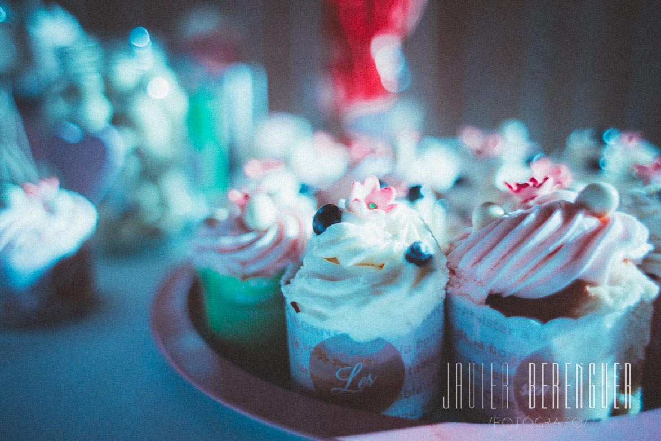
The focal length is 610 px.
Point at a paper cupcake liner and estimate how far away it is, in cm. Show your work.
Location: (537, 349)
Edge pixels: (453, 361), (642, 363)
Span in the image = √((642 − 453)² + (363 − 361)²) = 189 px
True span ≈ 5.8 cm
Distance = focal length × true span ÷ span in the image = 610 × 5.8 ÷ 189 = 18.7 cm
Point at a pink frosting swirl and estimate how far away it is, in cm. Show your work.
Location: (542, 251)
Edge pixels: (449, 267), (648, 231)
Span in the image = √((648 − 449)² + (267 − 231)²) = 202 px
True span ≈ 6.1 cm
Distance = focal length × true span ÷ span in the image = 610 × 6.1 ÷ 202 = 18.4 cm
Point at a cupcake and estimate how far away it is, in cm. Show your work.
Location: (367, 307)
Edge pixels: (366, 180), (369, 410)
Span in the image = √((369 − 366)² + (410 − 180)²) = 230 px
True span ≈ 7.2 cm
Distance = focal length × true span ÷ span in the image = 610 × 7.2 ÷ 230 = 19.1 cm
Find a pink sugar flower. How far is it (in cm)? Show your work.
Location: (542, 180)
Edge pixels: (511, 193), (568, 169)
Span in the image = √((568 − 511)² + (193 − 169)²) = 62 px
True span ≈ 2.1 cm
Distance = focal length × true span ÷ span in the image = 610 × 2.1 ÷ 62 = 20.7 cm
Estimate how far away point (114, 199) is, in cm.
32.3
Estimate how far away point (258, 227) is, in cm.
22.2
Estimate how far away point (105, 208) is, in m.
0.33
